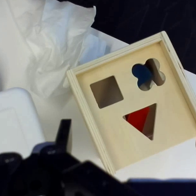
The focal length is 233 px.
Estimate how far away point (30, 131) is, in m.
0.304
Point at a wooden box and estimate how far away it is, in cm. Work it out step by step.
Pixel: (170, 107)
Opposite edges: (114, 51), (159, 152)
Size in the image = √((159 − 114)² + (152 − 51)²) = 111 px
Actual size ≈ 13.8 cm
Distance = focal length × actual size / size in the image = 233 × 13.8 / 111 = 29.0 cm
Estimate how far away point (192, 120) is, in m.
0.302
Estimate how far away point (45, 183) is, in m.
0.115
